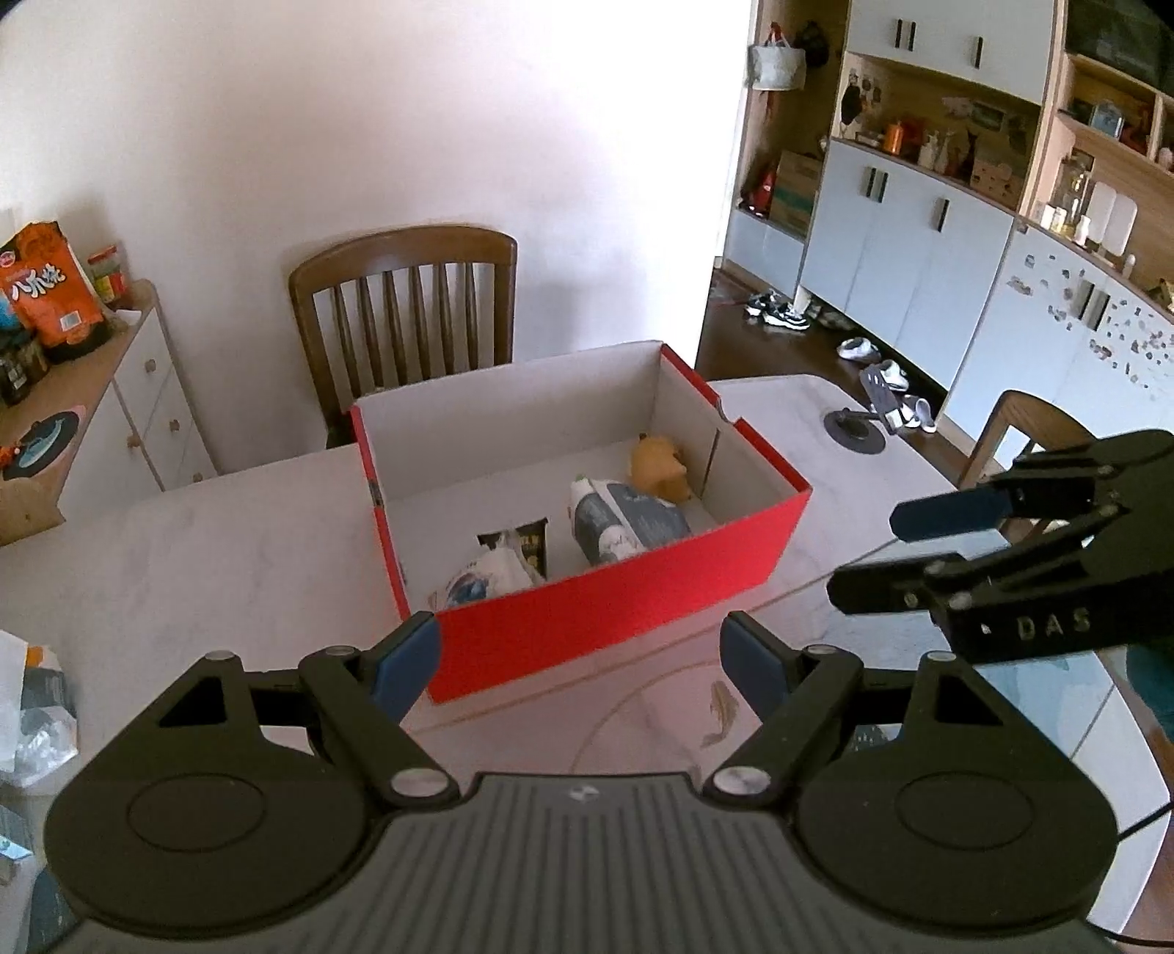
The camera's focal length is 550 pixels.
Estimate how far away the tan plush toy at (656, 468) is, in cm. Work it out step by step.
Real size ≈ 5.1 cm
Edge pixels: (629, 467), (688, 471)
Apparent size = √((688 - 629)² + (471 - 467)²) = 59 px
Distance = focal length · real size / apparent size = 550 · 5.1 / 59 = 47.5 cm
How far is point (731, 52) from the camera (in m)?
0.91
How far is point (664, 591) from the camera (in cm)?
35.2
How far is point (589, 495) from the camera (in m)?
0.40
